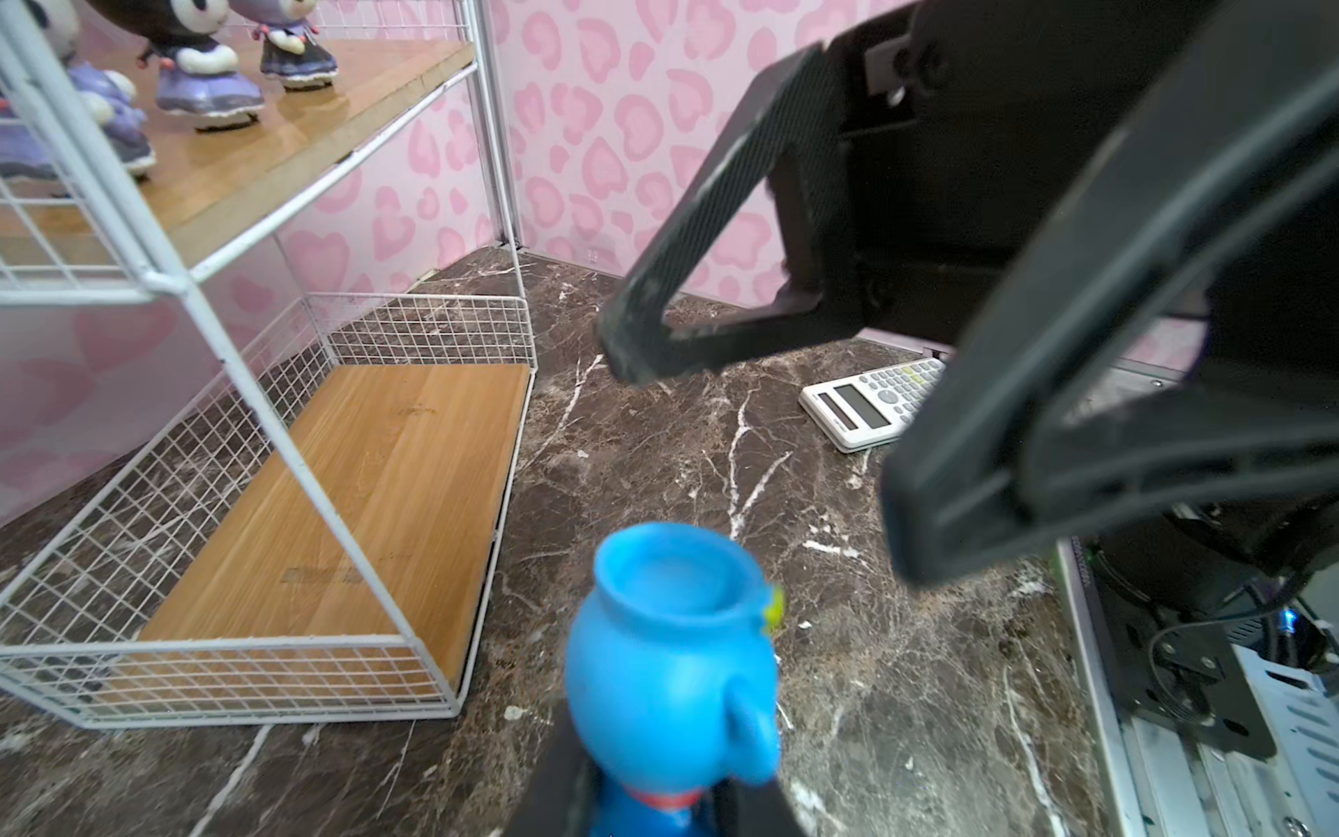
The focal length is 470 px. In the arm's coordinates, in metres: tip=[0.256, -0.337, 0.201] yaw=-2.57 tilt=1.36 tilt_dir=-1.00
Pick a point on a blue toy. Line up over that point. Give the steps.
Blue toy: at (671, 653)
Going straight down, the gripper lands at: (655, 681)
Gap right in the picture ≈ 0.001 m
Gap up in the picture ≈ -0.016 m, after correcting for the viewing angle (in raw pixels, the point is above the landing spot)
Picture right, in the arm's axes = (cos(yaw), sin(yaw)) = (cos(-2.57), sin(-2.57)) = (-0.841, -0.541)
Picture up, in the arm's axes = (-sin(yaw), cos(yaw)) = (0.541, -0.841)
Move = gap right × picture right + gap up × picture up = 0.001 × (-0.841, -0.541) + (-0.016) × (0.541, -0.841) = (-0.009, 0.013) m
New position = tip + move = (0.256, -0.337) + (-0.009, 0.013) = (0.247, -0.324) m
Length of the move = √((-0.009)² + 0.013²) = 0.016 m
Already lined up (within 0.02 m)? 0.016 < 0.02, so yes
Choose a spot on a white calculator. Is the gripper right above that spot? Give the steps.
White calculator: at (870, 402)
Going straight down, the gripper lands at: (655, 681)
Gap right in the picture ≈ 0.210 m
Gap up in the picture ≈ 0.312 m
Picture right, in the arm's axes = (cos(yaw), sin(yaw)) = (cos(-2.57), sin(-2.57)) = (-0.841, -0.541)
Picture up, in the arm's axes = (-sin(yaw), cos(yaw)) = (0.541, -0.841)
Move = gap right × picture right + gap up × picture up = 0.210 × (-0.841, -0.541) + 0.312 × (0.541, -0.841) = (-0.008, -0.376) m
New position = tip + move = (0.256, -0.337) + (-0.008, -0.376) = (0.248, -0.713) m
Length of the move = √((-0.008)² + (-0.376)²) = 0.376 m
Lined up (within 0.02 m)? 0.376 ≥ 0.02, so no
